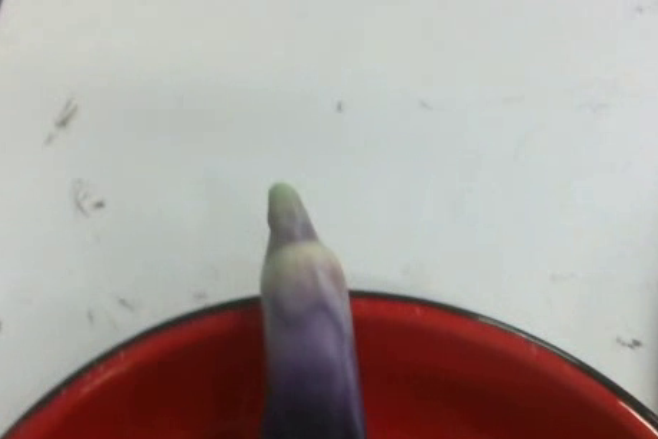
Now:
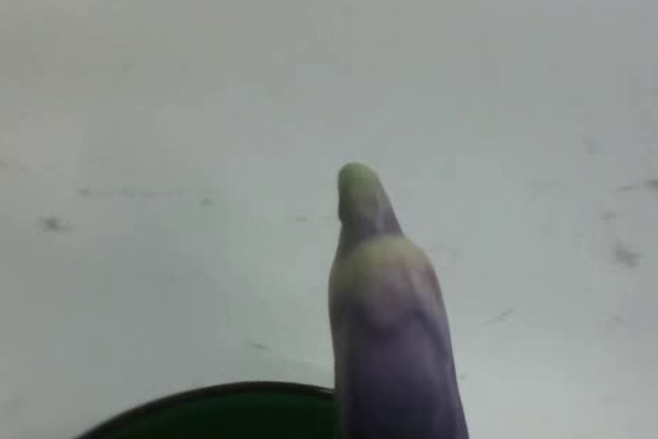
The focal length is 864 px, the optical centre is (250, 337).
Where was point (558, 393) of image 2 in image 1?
out of view
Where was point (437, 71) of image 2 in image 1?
out of view
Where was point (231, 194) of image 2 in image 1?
out of view
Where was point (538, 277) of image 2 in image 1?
out of view
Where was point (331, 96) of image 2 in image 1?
out of view
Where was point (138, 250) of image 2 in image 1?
out of view
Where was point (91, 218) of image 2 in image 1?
out of view
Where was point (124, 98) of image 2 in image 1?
out of view
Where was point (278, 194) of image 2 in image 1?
out of view
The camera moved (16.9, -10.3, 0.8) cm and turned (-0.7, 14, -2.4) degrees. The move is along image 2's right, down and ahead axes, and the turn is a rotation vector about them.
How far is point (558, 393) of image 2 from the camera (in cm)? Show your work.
Same point in image 1: out of view, so can't triangulate
Estimated depth ≈ 34.4 cm
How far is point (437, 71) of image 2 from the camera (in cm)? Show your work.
Same point in image 1: out of view, so can't triangulate
Estimated depth ≈ 38.8 cm
